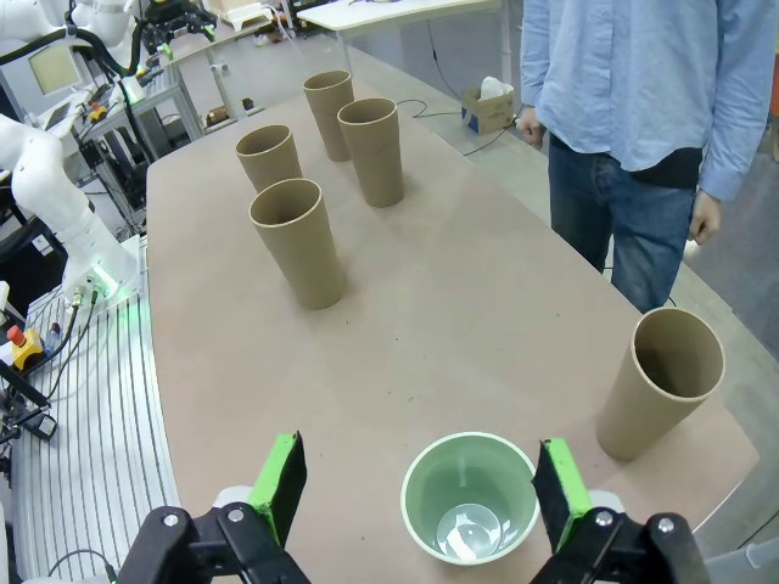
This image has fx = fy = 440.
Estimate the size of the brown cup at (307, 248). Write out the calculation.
Real span ≈ 17.2 cm
Opposite edges: (275, 183), (334, 302)
Apparent span = √((334 - 275)² + (302 - 183)²) = 133 px
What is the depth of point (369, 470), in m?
0.431
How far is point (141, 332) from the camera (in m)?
0.805
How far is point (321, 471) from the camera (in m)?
0.437
